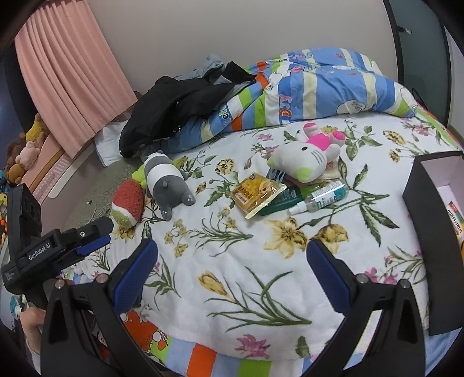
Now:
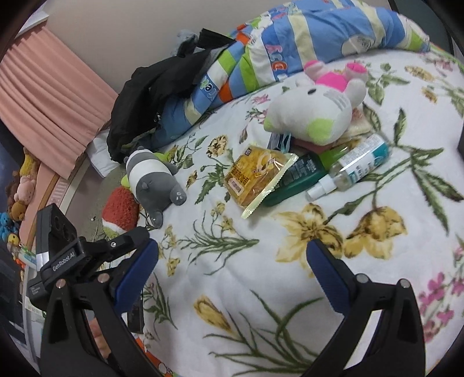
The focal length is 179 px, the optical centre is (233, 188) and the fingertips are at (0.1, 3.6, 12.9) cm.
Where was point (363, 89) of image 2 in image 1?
[338, 151]
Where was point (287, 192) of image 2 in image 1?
[275, 208]
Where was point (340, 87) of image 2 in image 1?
[323, 147]
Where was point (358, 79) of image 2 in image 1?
[336, 144]
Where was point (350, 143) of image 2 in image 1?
[321, 184]
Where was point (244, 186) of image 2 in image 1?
[249, 199]
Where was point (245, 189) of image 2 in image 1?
[249, 201]
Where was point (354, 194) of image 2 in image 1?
[318, 215]
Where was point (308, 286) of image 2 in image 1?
[284, 264]
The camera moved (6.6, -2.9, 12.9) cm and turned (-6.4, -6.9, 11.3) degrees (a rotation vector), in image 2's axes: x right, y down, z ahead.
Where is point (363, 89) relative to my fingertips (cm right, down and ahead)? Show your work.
Same point in image 1: (338, 151)
Lens distortion: too large to triangulate
Estimated depth: about 16.8 cm
Right of the camera: about 18.0 cm
Down from the camera: about -13.7 cm
Offset = (right, down, depth) - fingertips = (18.0, -13.7, 16.8) - (0.1, 3.6, 12.9) = (17.9, -17.3, 3.9) cm
Would closing now pinch that exact spot? no
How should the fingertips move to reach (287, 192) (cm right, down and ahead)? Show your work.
Same point in image 1: (275, 208)
Lens distortion: small
Corrected for the turn = (275, 208) rotated by (6.4, 6.9, -11.3) degrees = (299, 177)
Parallax in y = 177 - 192 = -15 px
Pixels from centre = 177 - 188 = -11 px
Depth = (focal length * move down - pixels from centre * move ahead) / parallax = (179 * (-2.9) - (-11) * 12.9) / (-15) = (-519.1 - (-141.9)) / (-15) = -377.2 / (-15) = 25.1 cm
Right of the camera: about 7.9 cm
Down from the camera: about 0.6 cm
Offset = (right, down, depth) - fingertips = (7.9, 0.6, 25.1) - (0.1, 3.6, 12.9) = (7.8, -3.0, 12.2) cm
Would closing now pinch that exact spot? no
